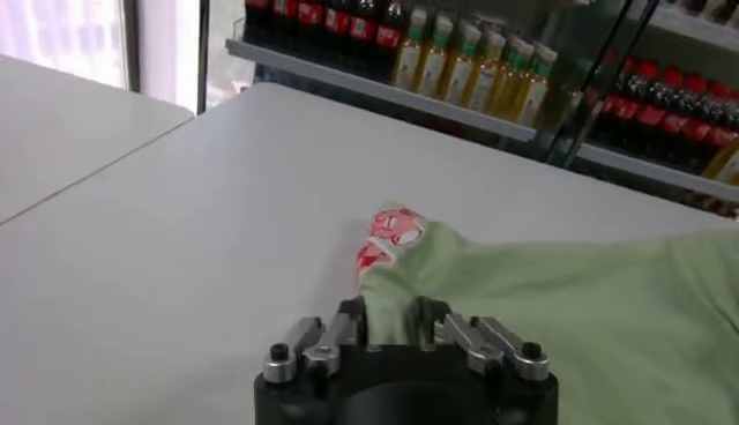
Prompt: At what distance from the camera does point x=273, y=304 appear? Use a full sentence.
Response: In camera coordinates, point x=273, y=304 has a depth of 216 mm.

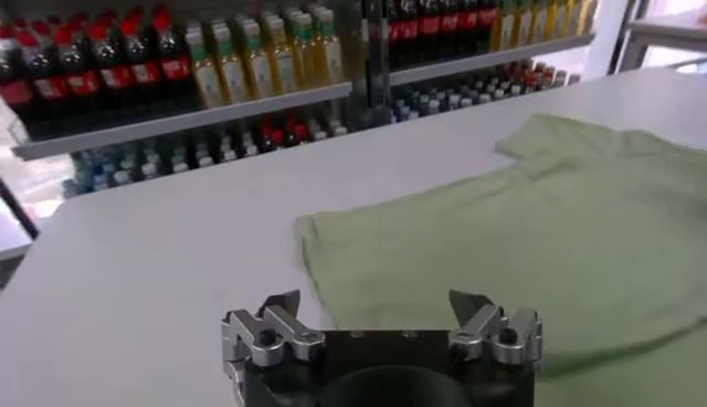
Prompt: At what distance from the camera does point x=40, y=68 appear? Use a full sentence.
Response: In camera coordinates, point x=40, y=68 has a depth of 840 mm.

